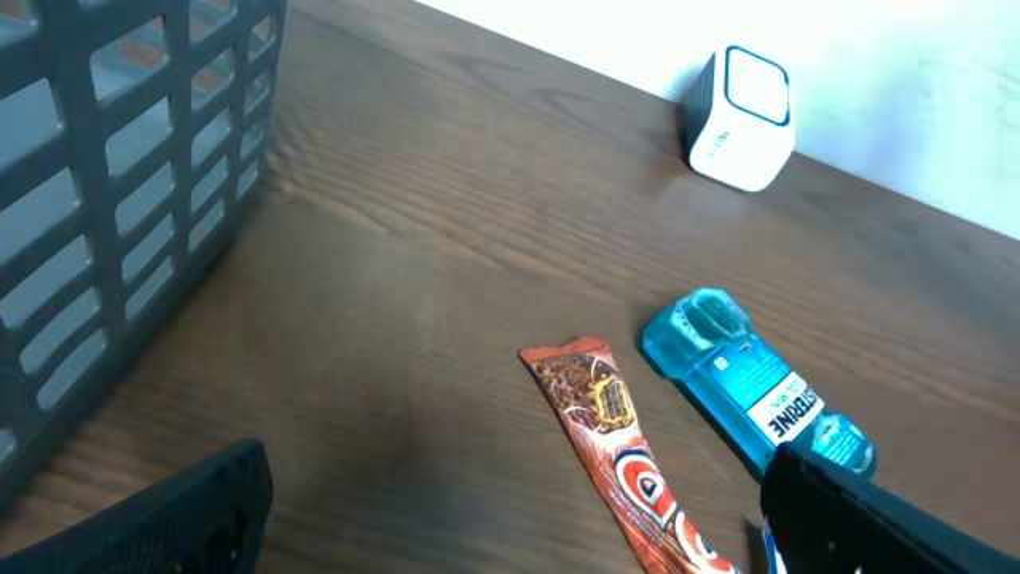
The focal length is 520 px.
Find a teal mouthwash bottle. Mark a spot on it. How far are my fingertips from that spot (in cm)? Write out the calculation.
Where the fingertips would meet: pixel (508, 471), depth: about 9.5 cm
Teal mouthwash bottle: pixel (738, 381), depth: about 28.4 cm
Ahead = object depth - fingertip depth = 28.4 - 9.5 = 18.9 cm
Right of the fingertips: about 12.5 cm
Down from the fingertips: about 1.8 cm
Total distance = sqrt(ahead^2 + right^2 + down^2) = sqrt(18.9^2 + 12.5^2 + 1.8^2) = 22.7 cm
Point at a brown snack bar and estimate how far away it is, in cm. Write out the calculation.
Pixel: (576, 372)
Edges: (594, 480), (649, 448)
Apparent size = sqrt((649 - 594)^2 + (480 - 448)^2) = 64 px
True size: about 3.2 cm
Depth = focal length * true size / apparent size = 520 * 3.2 / 64 = 26.0 cm
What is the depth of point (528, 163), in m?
0.407
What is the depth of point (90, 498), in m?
0.180
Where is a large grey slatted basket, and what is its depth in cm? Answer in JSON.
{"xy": [101, 271], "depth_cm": 14.8}
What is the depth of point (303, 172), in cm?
31.5
